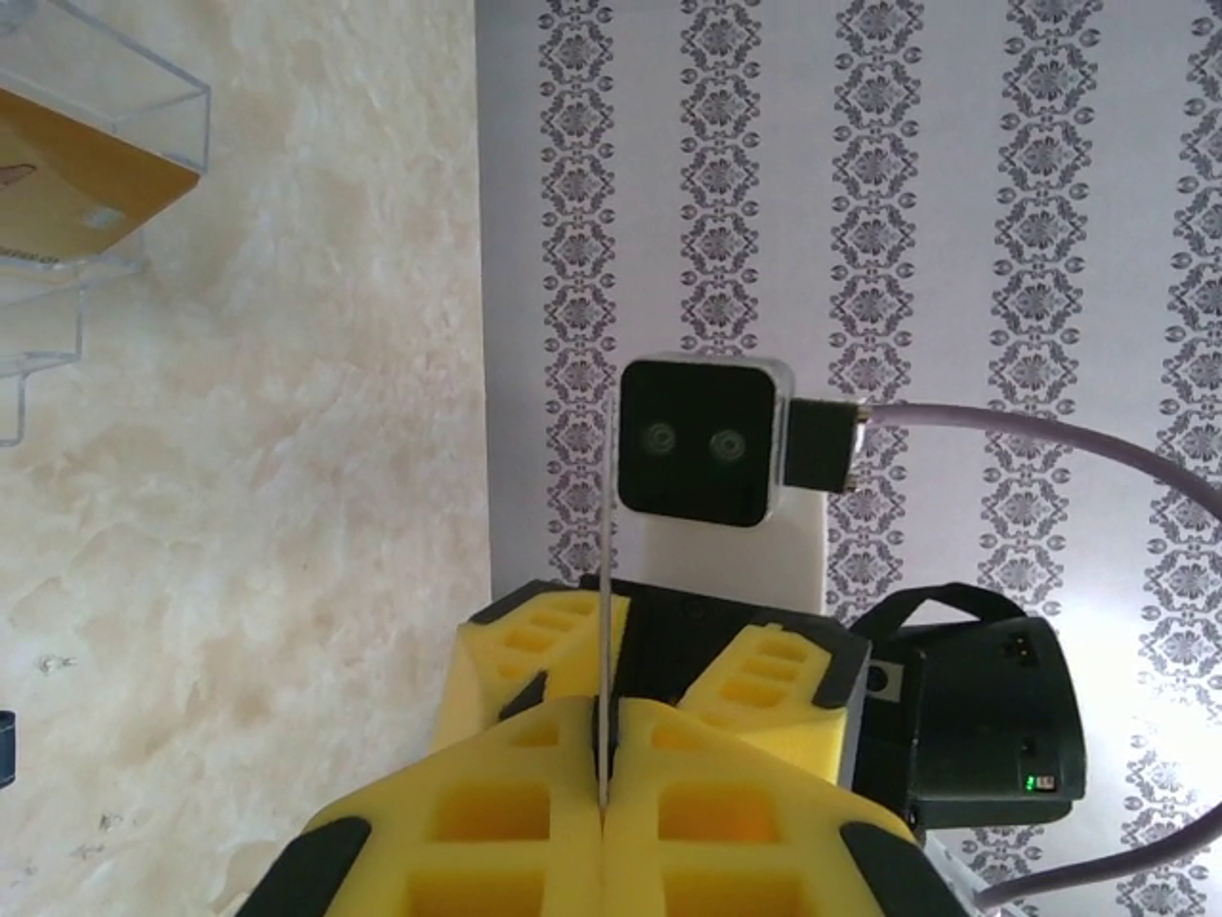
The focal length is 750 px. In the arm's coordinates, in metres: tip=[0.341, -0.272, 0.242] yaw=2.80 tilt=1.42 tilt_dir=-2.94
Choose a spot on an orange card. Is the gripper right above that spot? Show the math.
Orange card: pixel (77, 180)
Going straight down, the gripper lands: left of the picture
Gap right in the picture ≈ 0.048 m
Gap up in the picture ≈ 0.107 m
Picture right, in the arm's axes = (cos(yaw), sin(yaw)) = (cos(2.80), sin(2.80)) = (-0.942, 0.335)
Picture up, in the arm's axes = (-sin(yaw), cos(yaw)) = (-0.335, -0.942)
Move = gap right × picture right + gap up × picture up = 0.048 × (-0.942, 0.335) + 0.107 × (-0.335, -0.942) = (-0.081, -0.085) m
Target = tip + move = (0.341, -0.272) + (-0.081, -0.085) = (0.260, -0.357) m
Distance to move = √((-0.081)² + (-0.085)²) = 0.117 m
Lined up (within 0.02 m)? 0.117 ≥ 0.02, so no
